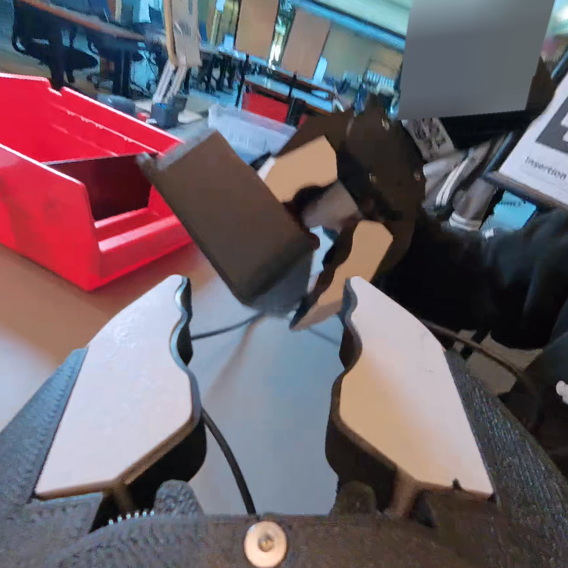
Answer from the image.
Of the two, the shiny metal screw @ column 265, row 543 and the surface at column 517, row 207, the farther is the surface at column 517, row 207.
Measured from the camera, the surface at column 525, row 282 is 0.39 m away.
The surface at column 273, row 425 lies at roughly 0.26 m from the camera.
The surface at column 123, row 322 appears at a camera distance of 0.10 m.
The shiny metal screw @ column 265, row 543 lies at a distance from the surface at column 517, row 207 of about 1.35 m.
